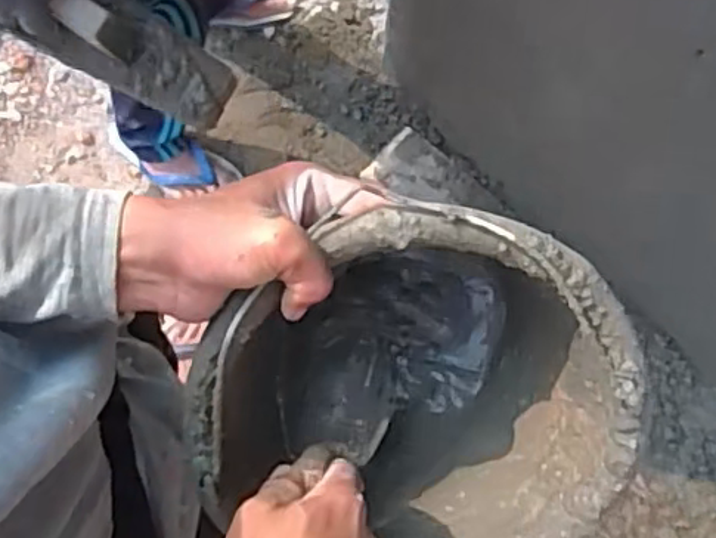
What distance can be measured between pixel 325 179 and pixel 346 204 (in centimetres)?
1.8

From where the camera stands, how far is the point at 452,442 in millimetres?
583

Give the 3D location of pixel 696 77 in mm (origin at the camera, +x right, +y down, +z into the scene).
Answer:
(340, -194, 846)

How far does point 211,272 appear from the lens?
1.291ft

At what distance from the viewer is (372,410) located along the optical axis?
535 mm

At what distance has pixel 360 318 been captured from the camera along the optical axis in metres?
0.556

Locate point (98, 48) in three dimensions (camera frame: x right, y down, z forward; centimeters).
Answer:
(-26.5, -22.5, 82.9)

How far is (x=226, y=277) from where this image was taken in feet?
1.294

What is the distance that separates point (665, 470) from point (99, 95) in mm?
1175

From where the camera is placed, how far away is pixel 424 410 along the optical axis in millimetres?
604

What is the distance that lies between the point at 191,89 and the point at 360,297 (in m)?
0.431

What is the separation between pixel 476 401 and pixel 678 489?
912 millimetres

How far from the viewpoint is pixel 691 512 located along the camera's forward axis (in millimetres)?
1348

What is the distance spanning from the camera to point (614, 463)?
0.478m

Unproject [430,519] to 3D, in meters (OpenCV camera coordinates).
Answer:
(0.046, 0.162, 0.551)

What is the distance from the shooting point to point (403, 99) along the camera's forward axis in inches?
57.83

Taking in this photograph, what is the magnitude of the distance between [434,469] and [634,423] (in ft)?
0.520

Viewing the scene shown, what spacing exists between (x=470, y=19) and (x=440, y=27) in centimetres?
6.1
